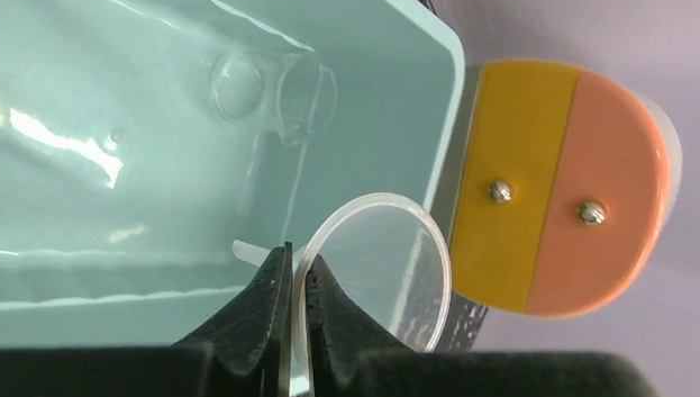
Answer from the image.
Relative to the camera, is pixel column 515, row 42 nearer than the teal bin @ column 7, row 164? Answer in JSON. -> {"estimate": false}
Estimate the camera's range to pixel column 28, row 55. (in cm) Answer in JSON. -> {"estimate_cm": 23.6}
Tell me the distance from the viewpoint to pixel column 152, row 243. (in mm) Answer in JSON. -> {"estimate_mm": 322}
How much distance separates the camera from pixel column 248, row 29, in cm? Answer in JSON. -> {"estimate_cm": 31.3}
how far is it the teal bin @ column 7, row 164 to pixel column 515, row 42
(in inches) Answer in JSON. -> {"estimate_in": 20.3}
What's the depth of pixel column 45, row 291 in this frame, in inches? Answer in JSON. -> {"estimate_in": 10.0}
